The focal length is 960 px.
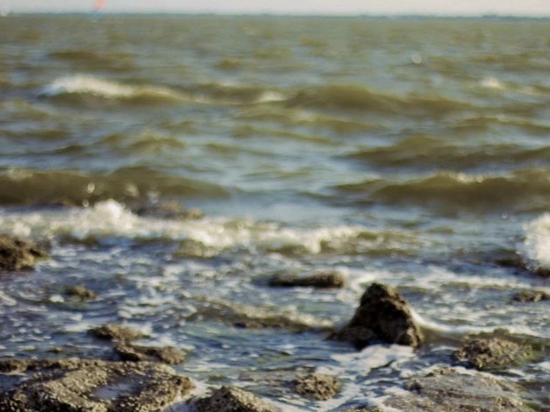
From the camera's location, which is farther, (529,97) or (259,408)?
(529,97)

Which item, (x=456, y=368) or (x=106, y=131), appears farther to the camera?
(x=106, y=131)

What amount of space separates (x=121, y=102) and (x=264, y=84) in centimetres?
583

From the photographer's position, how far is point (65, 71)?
3224 cm

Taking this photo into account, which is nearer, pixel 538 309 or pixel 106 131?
pixel 538 309

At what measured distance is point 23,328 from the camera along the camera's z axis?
23.3ft

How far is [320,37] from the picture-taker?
7067 centimetres

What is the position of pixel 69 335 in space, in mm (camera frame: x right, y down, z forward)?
(-1479, 933, 6940)

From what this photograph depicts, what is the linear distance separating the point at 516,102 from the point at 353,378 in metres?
19.6

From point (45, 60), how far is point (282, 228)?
29.0 m

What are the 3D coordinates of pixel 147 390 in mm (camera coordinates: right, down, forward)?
(-725, 1053, 5505)

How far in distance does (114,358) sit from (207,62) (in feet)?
107

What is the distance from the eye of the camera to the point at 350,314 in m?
7.55

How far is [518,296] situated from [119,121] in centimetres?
1386

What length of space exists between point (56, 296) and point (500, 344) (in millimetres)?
3637

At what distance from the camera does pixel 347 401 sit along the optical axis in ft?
18.6

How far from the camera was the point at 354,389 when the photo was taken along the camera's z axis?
5881 mm

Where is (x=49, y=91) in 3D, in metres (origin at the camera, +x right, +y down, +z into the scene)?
(-5.91, -3.01, 25.27)

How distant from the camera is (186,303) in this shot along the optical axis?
25.8ft

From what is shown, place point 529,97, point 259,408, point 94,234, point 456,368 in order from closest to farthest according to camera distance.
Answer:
point 259,408 → point 456,368 → point 94,234 → point 529,97

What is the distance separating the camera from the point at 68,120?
797 inches

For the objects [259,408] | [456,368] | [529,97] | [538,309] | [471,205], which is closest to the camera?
[259,408]

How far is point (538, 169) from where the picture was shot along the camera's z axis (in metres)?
14.3
